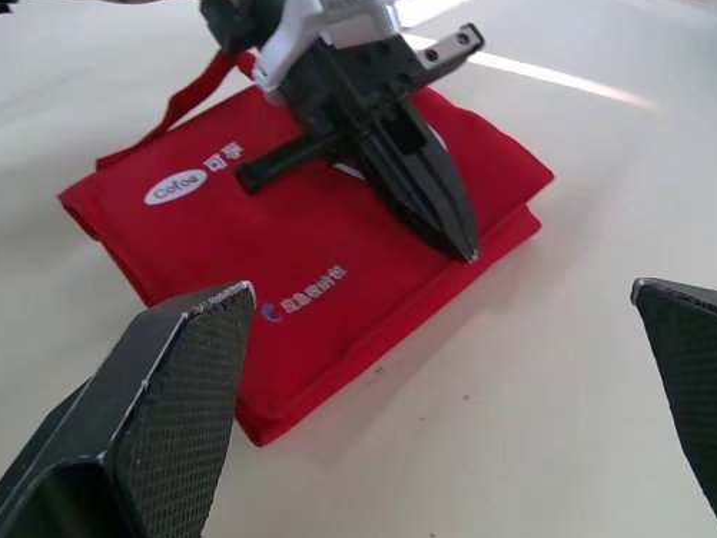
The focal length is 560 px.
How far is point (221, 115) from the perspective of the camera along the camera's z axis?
288 millimetres

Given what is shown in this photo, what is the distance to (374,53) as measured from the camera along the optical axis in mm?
222

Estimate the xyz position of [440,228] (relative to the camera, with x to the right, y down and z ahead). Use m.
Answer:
(0.034, -0.017, 0.233)

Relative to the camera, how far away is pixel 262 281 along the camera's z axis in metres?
0.233

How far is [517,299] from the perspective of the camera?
25.4cm

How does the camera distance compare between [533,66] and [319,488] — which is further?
[533,66]

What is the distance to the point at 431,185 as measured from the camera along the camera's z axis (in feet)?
0.764

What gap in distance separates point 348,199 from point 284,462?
0.116m

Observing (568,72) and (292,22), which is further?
(568,72)

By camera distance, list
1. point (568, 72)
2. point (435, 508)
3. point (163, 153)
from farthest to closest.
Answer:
point (568, 72) > point (163, 153) > point (435, 508)

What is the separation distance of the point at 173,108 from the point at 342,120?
0.117m

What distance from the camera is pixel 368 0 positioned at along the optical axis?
17.4cm

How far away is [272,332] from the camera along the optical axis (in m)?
0.221

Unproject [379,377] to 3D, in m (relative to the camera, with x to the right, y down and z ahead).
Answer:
(0.009, 0.045, 0.233)

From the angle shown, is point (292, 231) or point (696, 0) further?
point (696, 0)

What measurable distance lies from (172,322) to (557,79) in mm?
361

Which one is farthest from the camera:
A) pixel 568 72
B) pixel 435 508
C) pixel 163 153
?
pixel 568 72

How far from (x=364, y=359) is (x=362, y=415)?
2.2 centimetres

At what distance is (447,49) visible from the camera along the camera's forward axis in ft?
0.785

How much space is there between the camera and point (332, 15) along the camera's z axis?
0.190 m

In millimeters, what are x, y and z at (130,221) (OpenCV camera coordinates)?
(-101, -21, 253)

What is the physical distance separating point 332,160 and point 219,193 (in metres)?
0.054

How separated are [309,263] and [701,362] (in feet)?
0.572
